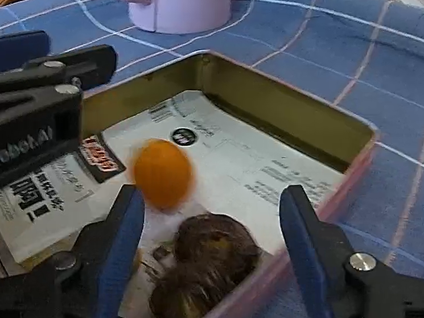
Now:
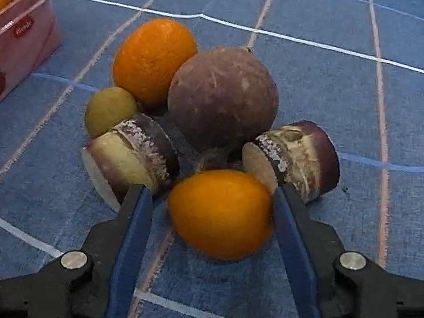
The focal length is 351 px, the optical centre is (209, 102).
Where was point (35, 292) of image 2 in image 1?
on the gripper
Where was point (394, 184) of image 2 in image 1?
out of view
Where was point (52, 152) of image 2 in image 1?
out of view
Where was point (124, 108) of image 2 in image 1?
out of view
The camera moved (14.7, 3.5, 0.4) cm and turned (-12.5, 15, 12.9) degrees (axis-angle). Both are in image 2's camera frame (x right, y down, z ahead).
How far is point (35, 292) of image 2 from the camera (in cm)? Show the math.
Match in image 1: it moves with the camera, so can't triangulate
Estimated depth ≈ 6.1 cm
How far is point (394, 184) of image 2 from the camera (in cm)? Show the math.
Match in image 1: out of view, so can't triangulate
Estimated depth ≈ 15.0 cm
